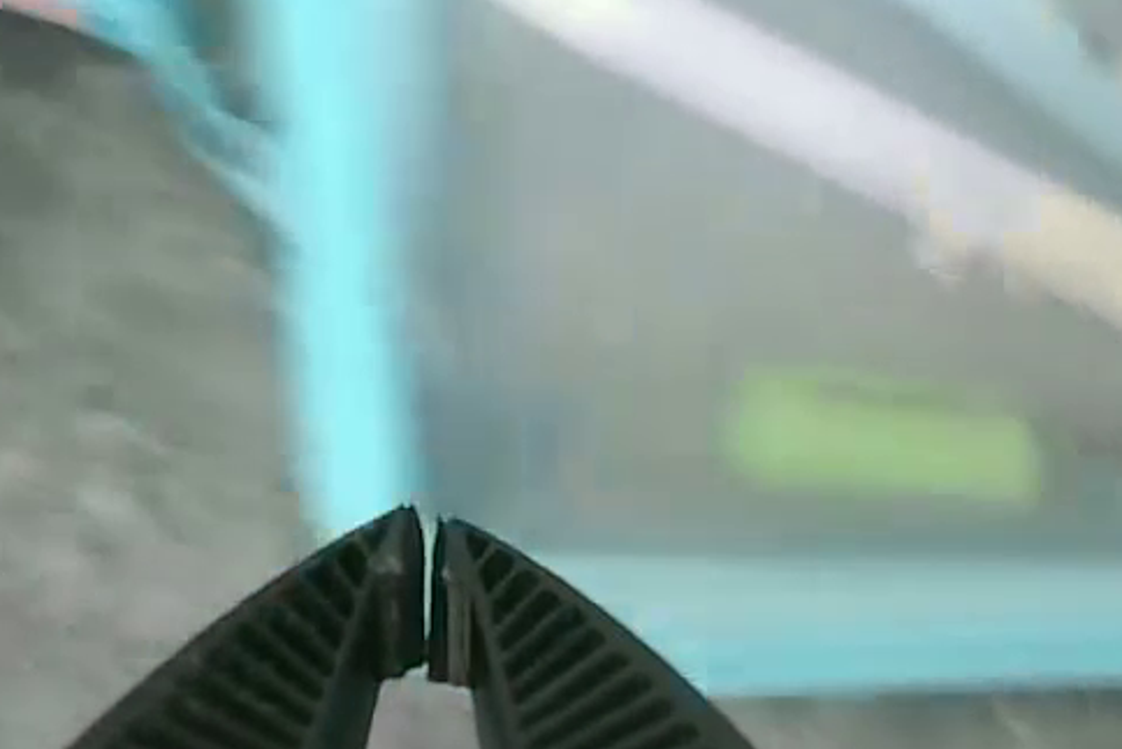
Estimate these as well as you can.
| the green label at (879,437) width estimate | 1.8 cm |
| depth reading for the pale pen at (787,103) | 14.3 cm |
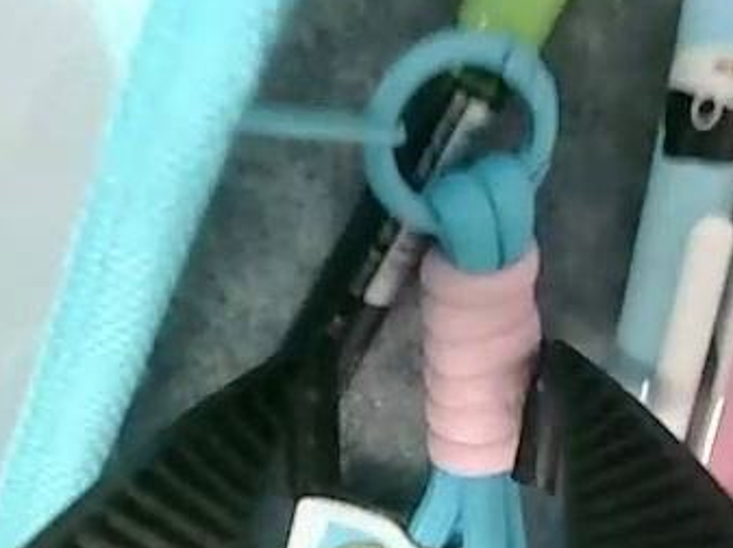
| the pink sleeve at (483,351) width estimate | 1.4 cm |
| depth reading for the pink sleeve at (483,351) | 12.1 cm |
